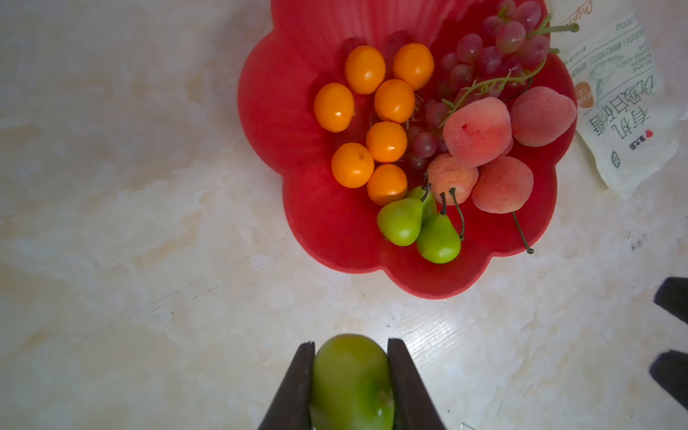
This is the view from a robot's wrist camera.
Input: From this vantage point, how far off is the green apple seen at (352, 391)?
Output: About 7.9 cm
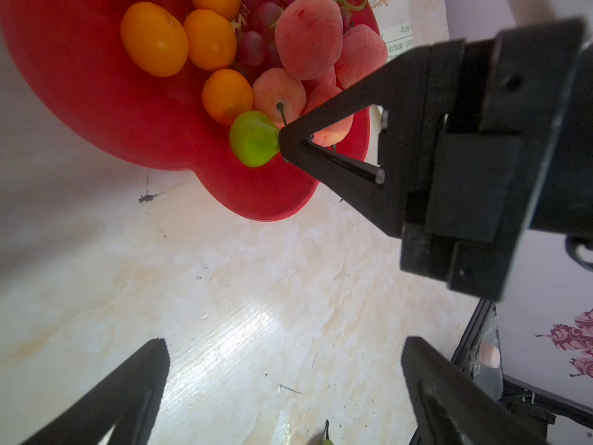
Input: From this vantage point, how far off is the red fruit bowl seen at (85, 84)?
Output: About 9.6 cm
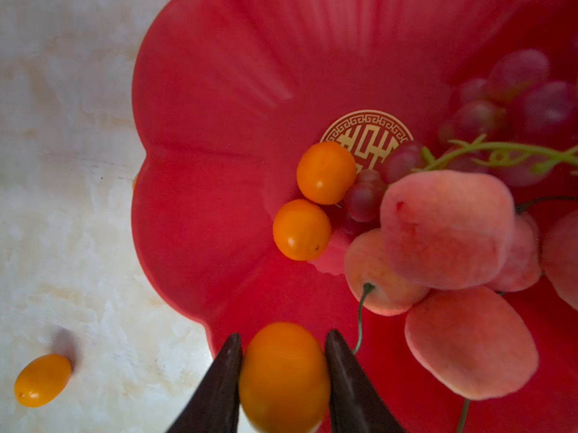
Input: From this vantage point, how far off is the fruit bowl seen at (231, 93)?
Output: About 14.2 cm
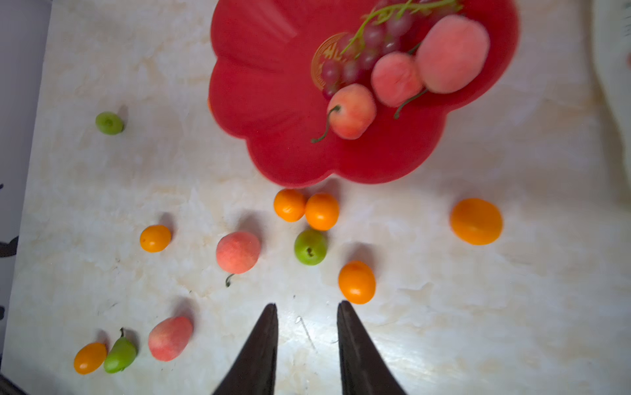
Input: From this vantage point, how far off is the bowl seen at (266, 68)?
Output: About 24.5 cm
